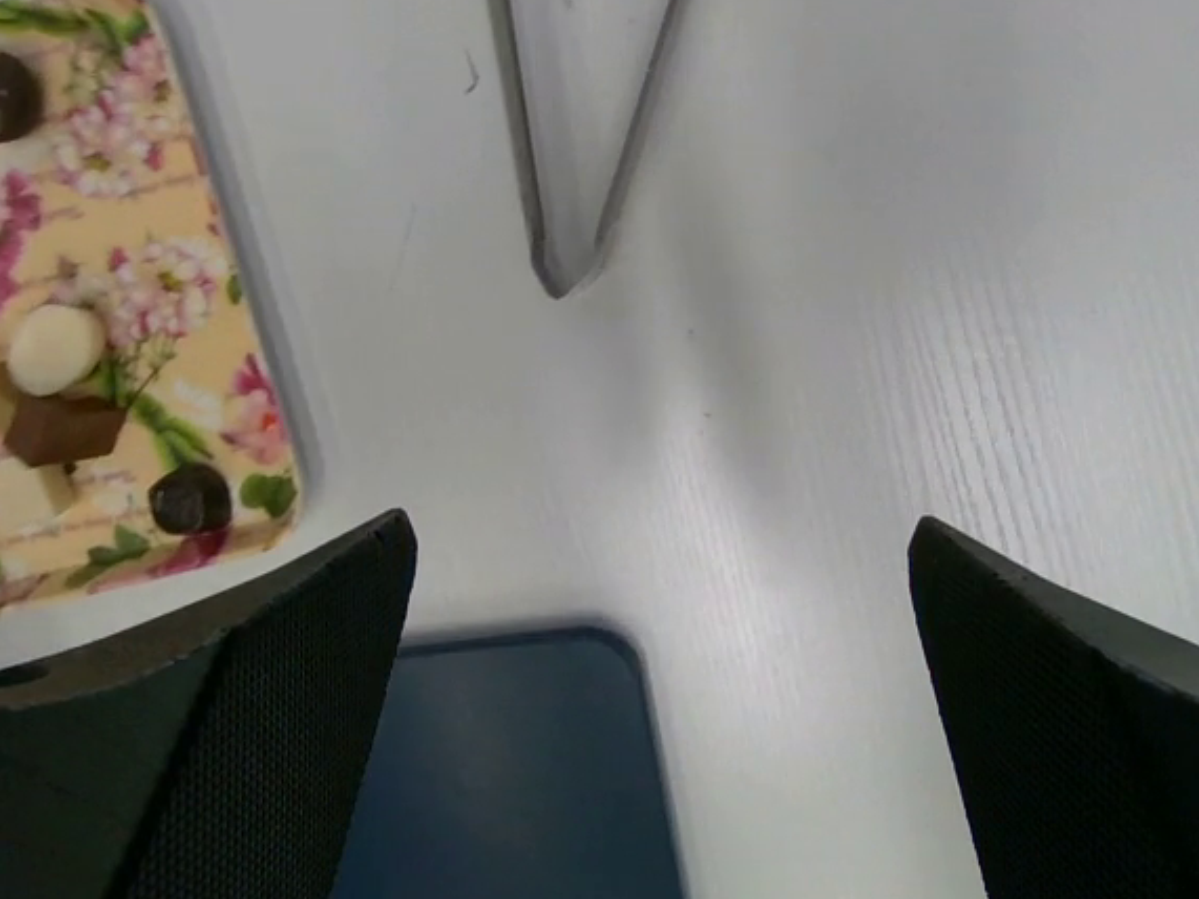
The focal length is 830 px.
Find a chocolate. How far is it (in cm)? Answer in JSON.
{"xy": [192, 498], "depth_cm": 31.0}
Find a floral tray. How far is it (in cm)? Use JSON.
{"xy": [108, 204], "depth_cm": 31.1}
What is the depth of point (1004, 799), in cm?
10.6
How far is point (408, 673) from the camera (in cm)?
32.5
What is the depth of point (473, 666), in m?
0.32
